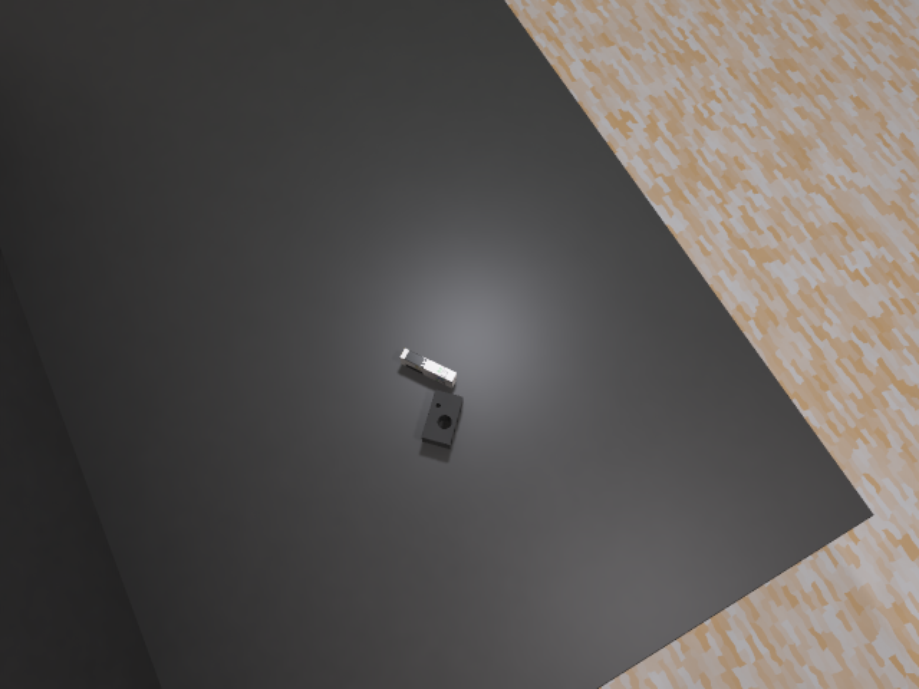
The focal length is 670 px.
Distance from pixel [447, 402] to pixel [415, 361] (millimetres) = 86
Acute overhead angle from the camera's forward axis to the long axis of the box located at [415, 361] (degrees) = 65
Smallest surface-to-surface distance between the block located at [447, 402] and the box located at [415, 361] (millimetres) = 18
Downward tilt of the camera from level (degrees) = 72
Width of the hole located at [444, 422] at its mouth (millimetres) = 23
